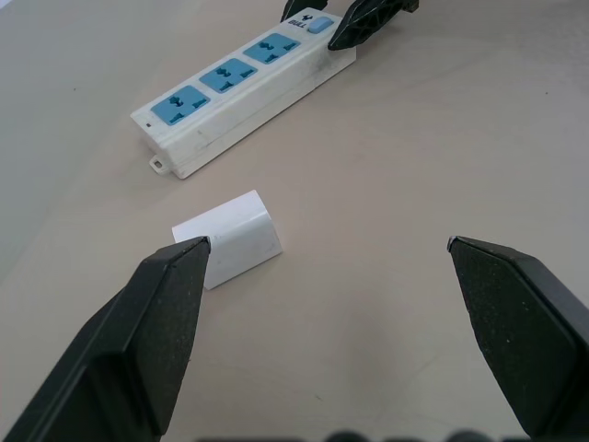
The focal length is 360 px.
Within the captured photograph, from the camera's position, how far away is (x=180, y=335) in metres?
0.078

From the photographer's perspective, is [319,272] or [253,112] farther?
[253,112]

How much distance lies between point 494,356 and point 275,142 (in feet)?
0.694

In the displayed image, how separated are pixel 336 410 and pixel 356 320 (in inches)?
1.55

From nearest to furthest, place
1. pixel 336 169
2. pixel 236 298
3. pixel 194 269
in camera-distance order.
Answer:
pixel 194 269
pixel 236 298
pixel 336 169

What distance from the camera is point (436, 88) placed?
265mm

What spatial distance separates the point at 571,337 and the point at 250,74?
0.250 metres

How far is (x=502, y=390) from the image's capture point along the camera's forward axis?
0.252 feet

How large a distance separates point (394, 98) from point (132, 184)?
0.667 feet

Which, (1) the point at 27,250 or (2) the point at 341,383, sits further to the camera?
(1) the point at 27,250

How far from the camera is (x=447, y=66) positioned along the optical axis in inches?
10.94

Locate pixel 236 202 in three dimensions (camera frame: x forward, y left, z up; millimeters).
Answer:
(181, 29, 10)

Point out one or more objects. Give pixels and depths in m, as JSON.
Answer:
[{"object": "charger", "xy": [229, 238], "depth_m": 0.171}]

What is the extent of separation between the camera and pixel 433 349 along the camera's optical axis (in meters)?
0.154

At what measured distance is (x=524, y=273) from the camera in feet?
0.235

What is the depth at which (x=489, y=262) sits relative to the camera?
0.270 ft

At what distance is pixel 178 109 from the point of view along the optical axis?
25.3 cm

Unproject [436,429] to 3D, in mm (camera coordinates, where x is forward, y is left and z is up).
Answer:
(137, -53, -79)
